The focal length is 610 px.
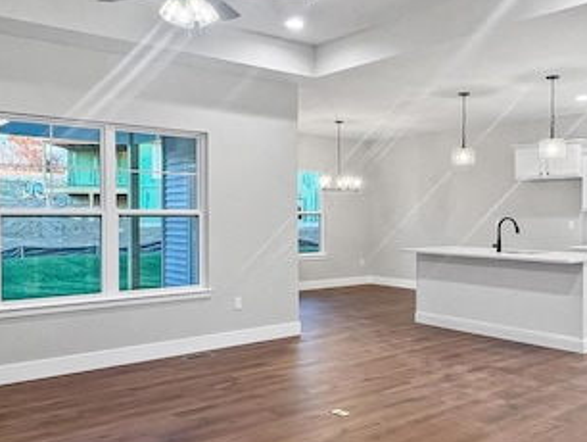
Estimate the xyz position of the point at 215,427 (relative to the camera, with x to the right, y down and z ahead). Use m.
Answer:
(-0.46, 1.27, 3.79)

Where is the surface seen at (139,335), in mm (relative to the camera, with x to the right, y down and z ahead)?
(-1345, 1024, 5587)

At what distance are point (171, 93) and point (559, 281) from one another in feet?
13.2

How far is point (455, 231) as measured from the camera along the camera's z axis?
33.3 feet

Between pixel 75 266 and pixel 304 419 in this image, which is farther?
pixel 75 266

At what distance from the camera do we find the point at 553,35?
15.0 ft

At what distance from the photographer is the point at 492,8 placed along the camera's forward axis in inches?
171

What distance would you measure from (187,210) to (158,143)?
68 centimetres

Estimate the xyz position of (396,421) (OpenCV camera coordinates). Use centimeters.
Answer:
(65, 126, 373)

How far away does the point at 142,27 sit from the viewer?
509cm

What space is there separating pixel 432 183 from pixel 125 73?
21.0 ft

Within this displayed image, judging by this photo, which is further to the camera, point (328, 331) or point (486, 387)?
point (328, 331)

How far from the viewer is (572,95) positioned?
22.5ft

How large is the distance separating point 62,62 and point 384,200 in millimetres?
7197

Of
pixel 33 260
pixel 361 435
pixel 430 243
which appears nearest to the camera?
pixel 361 435

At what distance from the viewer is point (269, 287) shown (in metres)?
6.39

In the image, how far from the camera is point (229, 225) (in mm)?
6106

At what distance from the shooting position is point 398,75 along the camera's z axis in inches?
237

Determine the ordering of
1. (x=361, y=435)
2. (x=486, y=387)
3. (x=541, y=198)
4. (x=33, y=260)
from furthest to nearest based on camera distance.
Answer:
(x=541, y=198) → (x=33, y=260) → (x=486, y=387) → (x=361, y=435)

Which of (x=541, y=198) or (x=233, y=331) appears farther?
(x=541, y=198)

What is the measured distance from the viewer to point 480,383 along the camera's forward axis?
4.50 metres

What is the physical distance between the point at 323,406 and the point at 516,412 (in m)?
1.29

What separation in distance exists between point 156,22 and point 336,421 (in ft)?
11.3
